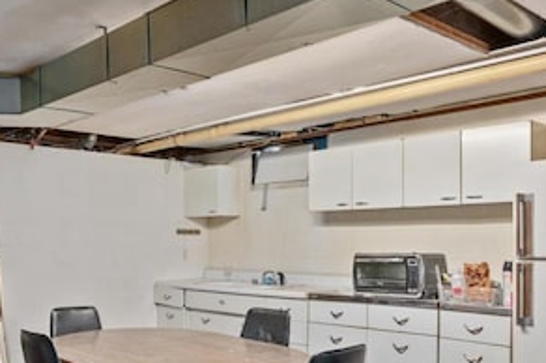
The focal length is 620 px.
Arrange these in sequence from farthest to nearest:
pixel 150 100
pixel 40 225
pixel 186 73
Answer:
pixel 40 225, pixel 150 100, pixel 186 73

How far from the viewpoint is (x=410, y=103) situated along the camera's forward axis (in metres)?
4.85

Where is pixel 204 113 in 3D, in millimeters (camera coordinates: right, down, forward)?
(-574, -555, 5122)

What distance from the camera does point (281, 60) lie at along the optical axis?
3.78m

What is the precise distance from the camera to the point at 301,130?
5966 mm

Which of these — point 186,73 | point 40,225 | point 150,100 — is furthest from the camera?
point 40,225

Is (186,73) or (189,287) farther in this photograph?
(189,287)

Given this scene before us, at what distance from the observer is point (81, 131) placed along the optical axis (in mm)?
5818

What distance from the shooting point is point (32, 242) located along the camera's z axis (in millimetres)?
5355

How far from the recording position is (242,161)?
6.84 meters

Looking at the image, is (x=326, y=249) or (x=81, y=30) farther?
(x=326, y=249)

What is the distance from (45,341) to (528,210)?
2.93 metres

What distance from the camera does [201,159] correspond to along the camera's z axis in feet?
23.8

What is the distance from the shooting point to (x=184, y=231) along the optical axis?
270 inches

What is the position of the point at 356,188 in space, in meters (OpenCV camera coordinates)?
(0.66, 0.07, 5.39)

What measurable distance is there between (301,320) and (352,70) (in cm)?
215

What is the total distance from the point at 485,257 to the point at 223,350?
239 centimetres

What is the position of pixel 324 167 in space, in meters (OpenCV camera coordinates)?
(0.42, -0.11, 5.60)

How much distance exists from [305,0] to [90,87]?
1.59 meters

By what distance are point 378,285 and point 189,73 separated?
95.2 inches

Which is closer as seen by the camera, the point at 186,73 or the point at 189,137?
the point at 186,73

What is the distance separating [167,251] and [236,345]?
3.13 metres

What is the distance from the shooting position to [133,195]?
6311mm
